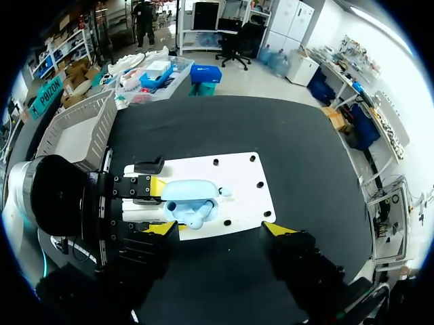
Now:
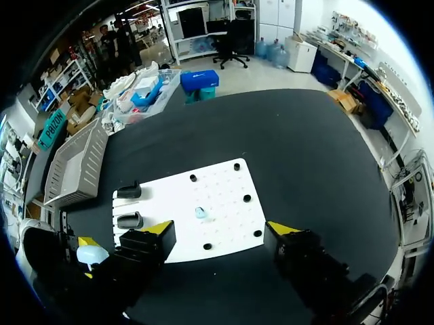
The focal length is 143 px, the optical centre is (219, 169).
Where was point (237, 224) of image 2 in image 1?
[252, 205]
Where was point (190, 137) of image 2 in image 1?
[210, 125]
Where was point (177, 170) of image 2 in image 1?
[197, 153]
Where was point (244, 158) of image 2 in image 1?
[258, 152]
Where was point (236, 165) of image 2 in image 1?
[252, 157]
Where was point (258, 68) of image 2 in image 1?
[257, 73]
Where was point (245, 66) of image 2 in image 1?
[246, 69]
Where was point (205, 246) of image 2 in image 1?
[225, 222]
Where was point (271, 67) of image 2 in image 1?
[270, 74]
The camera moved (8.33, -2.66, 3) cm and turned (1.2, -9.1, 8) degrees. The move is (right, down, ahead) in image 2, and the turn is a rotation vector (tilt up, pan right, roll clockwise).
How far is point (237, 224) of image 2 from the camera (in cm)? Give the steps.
Same point in image 1: (252, 205)
Lens distortion: small
Without the rotation = (252, 205) rotated by (-1.2, 9.1, -8) degrees = (283, 203)
Shift in x = 283 - 237 = 46 px
Pixels from centre = 283 - 219 = 64 px
Depth = (focal length * move right - pixels from centre * move ahead) / shift = (143 * 8.33 - 64 * 3) / 46 = (1191.19 - 192) / 46 = 999.19 / 46 = 21.7 cm
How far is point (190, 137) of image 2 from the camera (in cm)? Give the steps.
Same point in image 1: (210, 125)
Lens distortion: small
Without the rotation = (210, 125) rotated by (-1.2, 9.1, -8) degrees = (227, 128)
Shift in x = 227 - 190 = 37 px
Pixels from centre = 227 - 219 = 8 px
Depth = (focal length * move right - pixels from centre * move ahead) / shift = (143 * 8.33 - 8 * 3) / 37 = (1191.19 - 24) / 37 = 1167.19 / 37 = 31.5 cm
